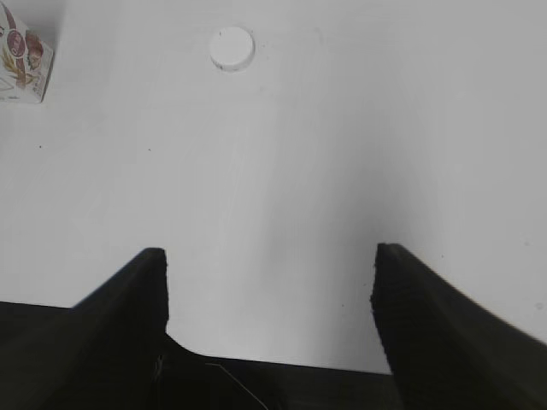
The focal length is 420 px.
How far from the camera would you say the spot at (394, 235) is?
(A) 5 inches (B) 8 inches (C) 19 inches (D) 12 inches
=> (D) 12 inches
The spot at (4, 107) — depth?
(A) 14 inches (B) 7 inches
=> (A) 14 inches
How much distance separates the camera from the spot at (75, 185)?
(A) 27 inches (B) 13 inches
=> (B) 13 inches
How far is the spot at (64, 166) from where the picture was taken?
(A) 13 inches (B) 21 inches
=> (A) 13 inches
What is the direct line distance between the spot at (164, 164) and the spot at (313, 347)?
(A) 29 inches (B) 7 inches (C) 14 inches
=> (B) 7 inches
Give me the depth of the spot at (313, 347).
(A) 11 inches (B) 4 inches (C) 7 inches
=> (A) 11 inches
